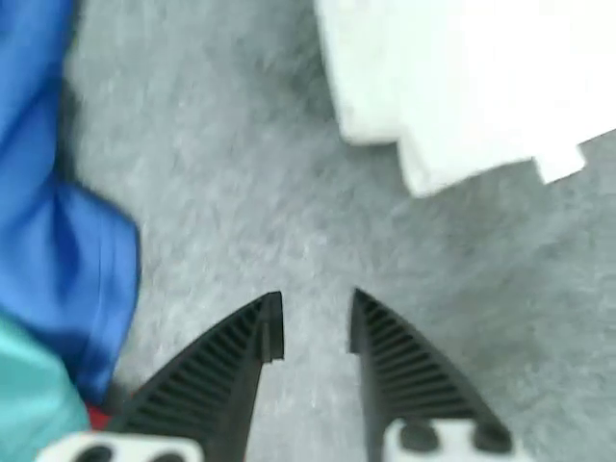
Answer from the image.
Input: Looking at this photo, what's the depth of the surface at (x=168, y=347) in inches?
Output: about 8.7 in
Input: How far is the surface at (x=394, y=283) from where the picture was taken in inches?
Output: about 8.2 in
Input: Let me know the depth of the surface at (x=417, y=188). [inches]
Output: about 7.7 in
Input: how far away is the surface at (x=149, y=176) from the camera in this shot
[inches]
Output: about 7.9 in
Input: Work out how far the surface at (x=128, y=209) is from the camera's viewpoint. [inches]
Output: about 8.0 in
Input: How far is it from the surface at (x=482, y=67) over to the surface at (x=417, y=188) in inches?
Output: about 2.2 in
